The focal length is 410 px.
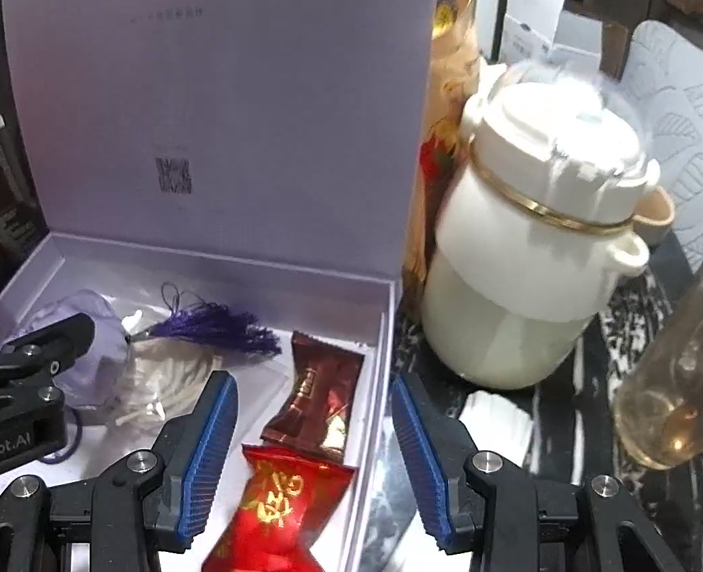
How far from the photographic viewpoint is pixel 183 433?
8.6 cm

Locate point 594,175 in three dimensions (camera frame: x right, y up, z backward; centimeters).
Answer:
(8.5, 3.7, -12.0)

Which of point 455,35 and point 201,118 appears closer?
point 455,35

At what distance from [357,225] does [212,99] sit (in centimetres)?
8.4

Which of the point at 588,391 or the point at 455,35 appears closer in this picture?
the point at 455,35

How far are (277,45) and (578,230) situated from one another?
133mm

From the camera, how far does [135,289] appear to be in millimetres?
231

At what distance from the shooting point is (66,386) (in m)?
0.16

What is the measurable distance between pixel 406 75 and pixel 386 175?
43mm

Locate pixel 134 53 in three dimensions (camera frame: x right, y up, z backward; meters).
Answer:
(-0.092, 0.101, -0.140)

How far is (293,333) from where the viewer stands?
0.23 meters

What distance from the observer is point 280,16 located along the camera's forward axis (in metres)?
0.13

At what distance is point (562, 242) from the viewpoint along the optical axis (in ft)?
0.47

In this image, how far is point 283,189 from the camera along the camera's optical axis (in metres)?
0.17

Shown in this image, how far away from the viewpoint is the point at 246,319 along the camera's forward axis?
0.22 metres

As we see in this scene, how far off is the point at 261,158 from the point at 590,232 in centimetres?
13.7

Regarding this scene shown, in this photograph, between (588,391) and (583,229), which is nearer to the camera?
(583,229)

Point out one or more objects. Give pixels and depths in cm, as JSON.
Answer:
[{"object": "red candy", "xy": [280, 519], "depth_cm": 14.2}, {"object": "brown candy", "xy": [317, 398], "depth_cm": 20.2}]
